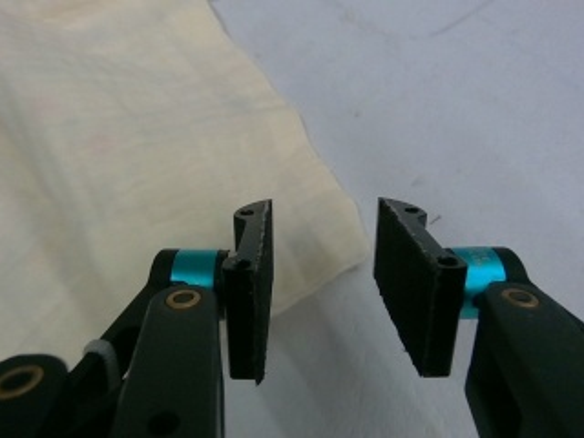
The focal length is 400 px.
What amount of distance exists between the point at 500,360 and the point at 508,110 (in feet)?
0.39

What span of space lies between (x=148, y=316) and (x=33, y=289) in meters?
0.11

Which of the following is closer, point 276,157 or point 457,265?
point 457,265

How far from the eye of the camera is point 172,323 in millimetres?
61

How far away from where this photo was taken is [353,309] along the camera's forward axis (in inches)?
5.12

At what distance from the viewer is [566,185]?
139mm

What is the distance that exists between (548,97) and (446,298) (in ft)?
0.40

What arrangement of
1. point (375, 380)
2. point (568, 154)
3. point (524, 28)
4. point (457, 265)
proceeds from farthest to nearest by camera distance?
point (524, 28) → point (568, 154) → point (375, 380) → point (457, 265)

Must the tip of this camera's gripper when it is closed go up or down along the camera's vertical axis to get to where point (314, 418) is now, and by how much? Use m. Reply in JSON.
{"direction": "down", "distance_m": 0.054}

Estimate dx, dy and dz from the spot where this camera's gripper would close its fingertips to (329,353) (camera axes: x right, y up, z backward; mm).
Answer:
(5, -36, -13)

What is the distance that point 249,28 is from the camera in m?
0.18

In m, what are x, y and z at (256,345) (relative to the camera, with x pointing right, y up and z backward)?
(-0.006, -0.023, -0.072)

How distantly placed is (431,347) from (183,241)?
8.6 cm

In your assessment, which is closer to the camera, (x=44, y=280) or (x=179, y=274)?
(x=179, y=274)

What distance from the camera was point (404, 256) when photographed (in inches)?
3.42

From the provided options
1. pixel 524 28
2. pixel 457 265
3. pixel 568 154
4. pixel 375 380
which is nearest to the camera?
pixel 457 265

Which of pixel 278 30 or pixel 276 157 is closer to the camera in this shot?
pixel 276 157

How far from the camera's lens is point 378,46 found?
0.545ft

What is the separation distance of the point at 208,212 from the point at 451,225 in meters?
0.08

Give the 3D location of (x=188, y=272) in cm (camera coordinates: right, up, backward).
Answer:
(-2.0, -1.1, -7.7)

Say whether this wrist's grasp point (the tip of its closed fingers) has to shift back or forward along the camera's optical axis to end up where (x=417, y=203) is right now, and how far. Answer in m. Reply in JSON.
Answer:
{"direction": "forward", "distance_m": 0.028}

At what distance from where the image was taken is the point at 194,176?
0.15 metres

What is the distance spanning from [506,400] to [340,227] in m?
0.08

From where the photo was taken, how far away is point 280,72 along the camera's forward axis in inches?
6.52

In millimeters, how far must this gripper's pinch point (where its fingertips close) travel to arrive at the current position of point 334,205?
34

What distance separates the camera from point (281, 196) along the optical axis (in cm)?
14.6

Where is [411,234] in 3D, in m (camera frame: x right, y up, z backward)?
(0.025, -0.003, -0.084)
